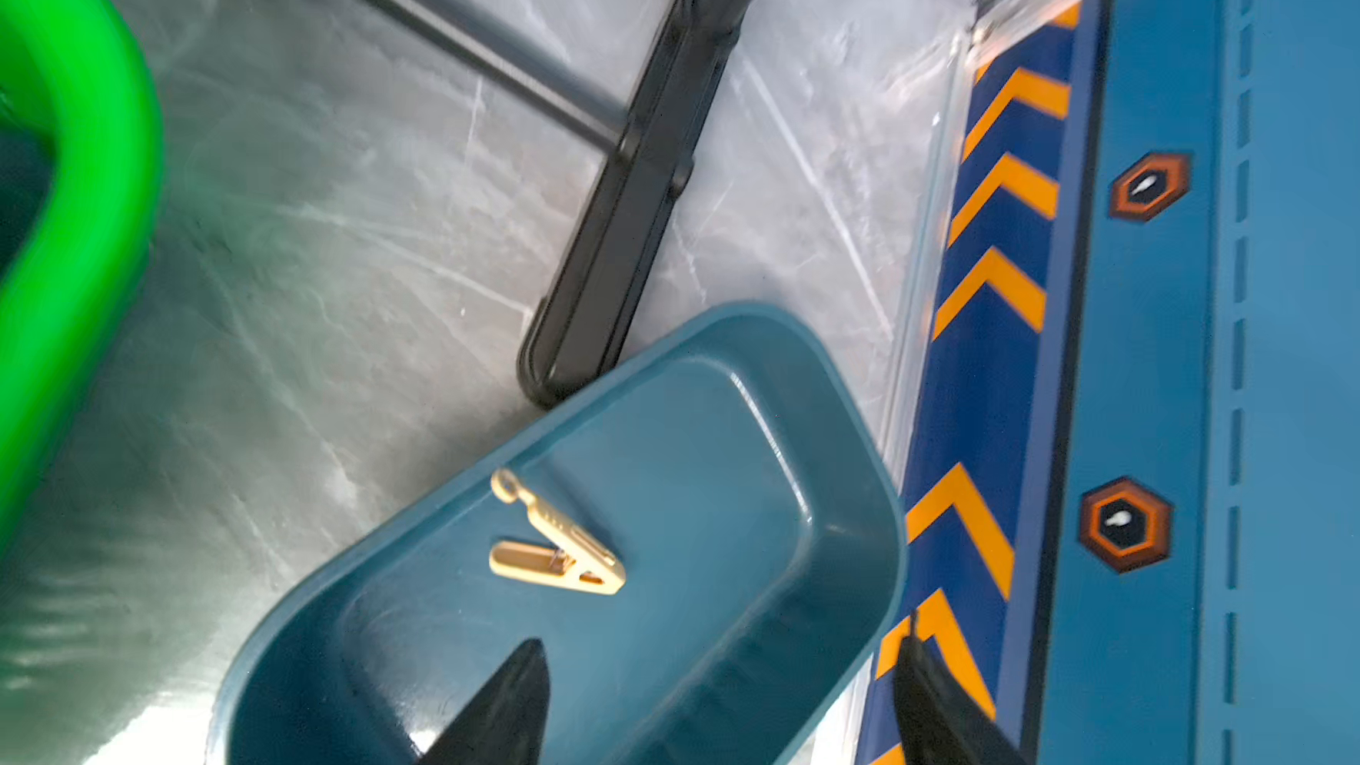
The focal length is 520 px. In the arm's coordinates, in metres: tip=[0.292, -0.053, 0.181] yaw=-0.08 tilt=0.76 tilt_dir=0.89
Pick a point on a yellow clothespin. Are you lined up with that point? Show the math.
Yellow clothespin: pixel (560, 548)
Spot straight below the gripper: (563, 537)
Gap right in the image ≈ 0.000 m
Gap up in the image ≈ -0.006 m
Image right, in the arm's axes = (cos(yaw), sin(yaw)) = (cos(-0.08), sin(-0.08)) = (0.997, -0.080)
Image up, in the arm's axes = (-sin(yaw), cos(yaw)) = (0.080, 0.997)
Move = gap right * image right + gap up * image up = 0.000 * (0.997, -0.080) + (-0.006) * (0.080, 0.997) = (0.000, -0.006) m
Goal = tip + move = (0.292, -0.053) + (0.000, -0.006) = (0.292, -0.059) m
Length of the move = sqrt(0.000^2 + (-0.006)^2) = 0.006 m
Lined up (within 0.02 m)? 0.006 < 0.02, so yes
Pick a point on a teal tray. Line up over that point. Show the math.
Teal tray: pixel (718, 417)
Spot straight below the gripper: (563, 537)
Gap right in the image ≈ 0.081 m
Gap up in the image ≈ 0.053 m
Image right, in the arm's axes = (cos(yaw), sin(yaw)) = (cos(-0.08), sin(-0.08)) = (0.997, -0.080)
Image up, in the arm's axes = (-sin(yaw), cos(yaw)) = (0.080, 0.997)
Move = gap right * image right + gap up * image up = 0.081 * (0.997, -0.080) + 0.053 * (0.080, 0.997) = (0.085, 0.046) m
Goal = tip + move = (0.292, -0.053) + (0.085, 0.046) = (0.377, -0.007) m
Length of the move = sqrt(0.085^2 + 0.046^2) = 0.097 m
Already lined up (within 0.02 m)? 0.097 >= 0.02, so no
